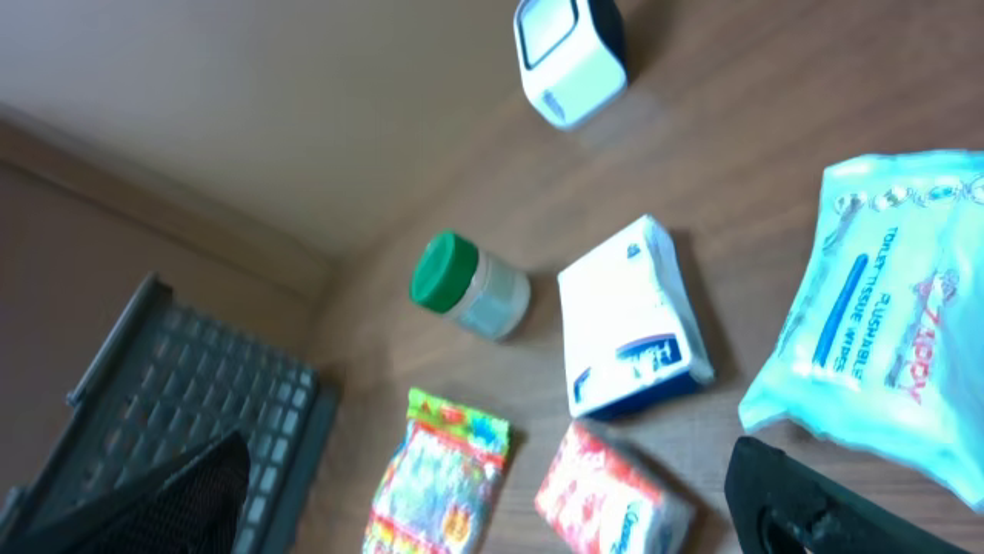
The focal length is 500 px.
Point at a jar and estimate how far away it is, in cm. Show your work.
Pixel: (466, 285)
Endpoints: (419, 260), (523, 313)
Apparent span = √((523 − 419)² + (313 − 260)²) = 117 px
Real span ≈ 9.6 cm
Distance = focal length × real span / apparent span = 500 × 9.6 / 117 = 41.0 cm
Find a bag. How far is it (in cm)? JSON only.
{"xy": [872, 371], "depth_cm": 16.3}
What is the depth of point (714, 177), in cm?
31.0
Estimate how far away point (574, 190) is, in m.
0.439
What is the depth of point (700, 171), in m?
0.323
